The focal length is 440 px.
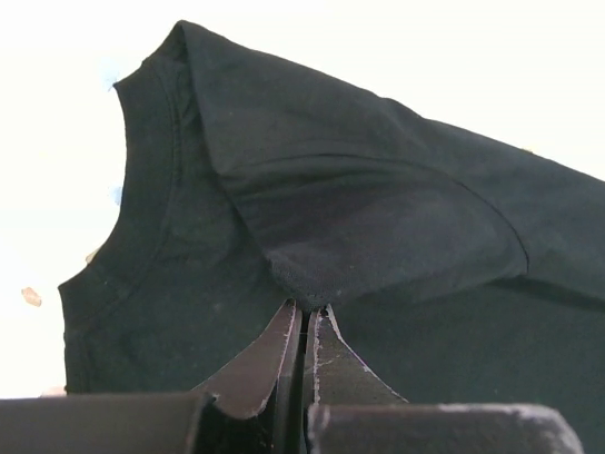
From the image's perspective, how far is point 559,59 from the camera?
1.125ft

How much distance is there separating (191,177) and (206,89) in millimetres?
53

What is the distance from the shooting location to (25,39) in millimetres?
258

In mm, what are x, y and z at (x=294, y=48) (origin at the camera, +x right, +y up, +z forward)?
(-5, 119, 293)

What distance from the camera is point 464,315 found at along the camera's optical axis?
308 mm

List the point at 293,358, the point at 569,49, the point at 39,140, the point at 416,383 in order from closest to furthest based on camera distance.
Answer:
the point at 293,358, the point at 39,140, the point at 416,383, the point at 569,49

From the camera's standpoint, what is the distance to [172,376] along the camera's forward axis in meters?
0.269

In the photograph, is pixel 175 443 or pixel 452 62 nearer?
pixel 175 443

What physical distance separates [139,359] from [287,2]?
24.8cm

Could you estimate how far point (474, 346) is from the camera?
31.1cm

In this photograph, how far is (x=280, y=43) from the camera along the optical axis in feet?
0.955

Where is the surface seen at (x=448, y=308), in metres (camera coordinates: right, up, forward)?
(0.105, -0.059, 0.304)

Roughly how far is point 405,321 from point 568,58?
0.258m

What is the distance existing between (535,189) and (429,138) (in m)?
0.089

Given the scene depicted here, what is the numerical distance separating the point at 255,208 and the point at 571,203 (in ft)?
0.747

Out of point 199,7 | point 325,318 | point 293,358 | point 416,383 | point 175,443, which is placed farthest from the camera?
point 416,383

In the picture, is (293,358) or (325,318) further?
(325,318)

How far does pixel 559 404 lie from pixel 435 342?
12.2cm

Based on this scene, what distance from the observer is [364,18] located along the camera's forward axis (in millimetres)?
305

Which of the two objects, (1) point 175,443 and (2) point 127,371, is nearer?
(1) point 175,443

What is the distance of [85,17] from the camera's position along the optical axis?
265 millimetres

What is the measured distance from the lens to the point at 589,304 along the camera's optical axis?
1.038 feet

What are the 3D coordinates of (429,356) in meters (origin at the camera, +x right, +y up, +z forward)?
(0.092, -0.093, 0.305)
